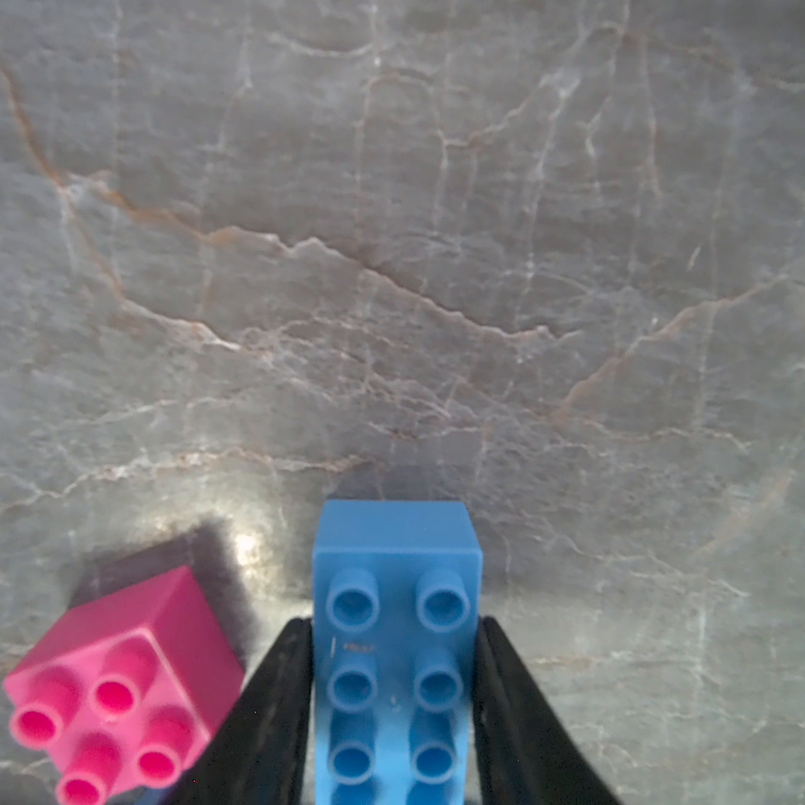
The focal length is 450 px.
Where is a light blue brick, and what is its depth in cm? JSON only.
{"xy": [395, 555], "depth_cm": 8.3}
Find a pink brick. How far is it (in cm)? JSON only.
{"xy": [123, 689], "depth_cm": 8.6}
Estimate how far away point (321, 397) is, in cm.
9.4
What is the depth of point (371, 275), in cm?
8.9
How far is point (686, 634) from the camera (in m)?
0.11
